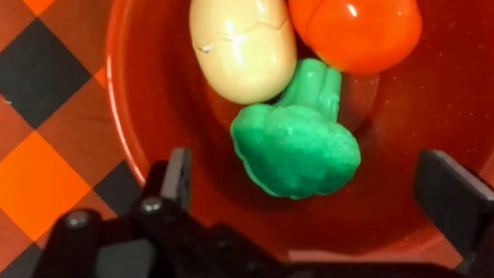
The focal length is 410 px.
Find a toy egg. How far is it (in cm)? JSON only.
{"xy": [243, 32], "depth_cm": 16.7}
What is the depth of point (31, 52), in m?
0.214
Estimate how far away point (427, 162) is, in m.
0.153
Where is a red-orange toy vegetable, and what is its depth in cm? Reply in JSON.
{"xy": [360, 10], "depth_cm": 15.7}
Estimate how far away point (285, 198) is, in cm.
19.8
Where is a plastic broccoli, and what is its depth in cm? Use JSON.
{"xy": [296, 152], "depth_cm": 16.6}
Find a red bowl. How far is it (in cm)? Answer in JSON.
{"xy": [463, 72], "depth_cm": 17.4}
